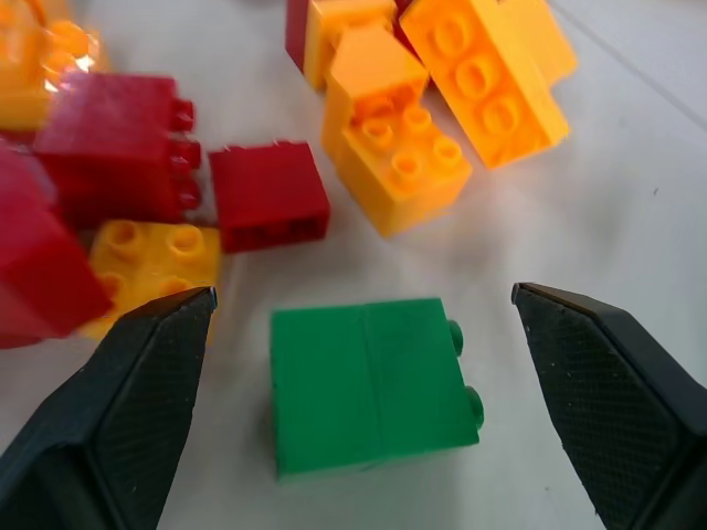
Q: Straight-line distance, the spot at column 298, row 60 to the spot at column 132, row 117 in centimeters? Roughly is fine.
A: 8
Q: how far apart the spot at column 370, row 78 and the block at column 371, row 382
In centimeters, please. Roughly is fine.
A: 9
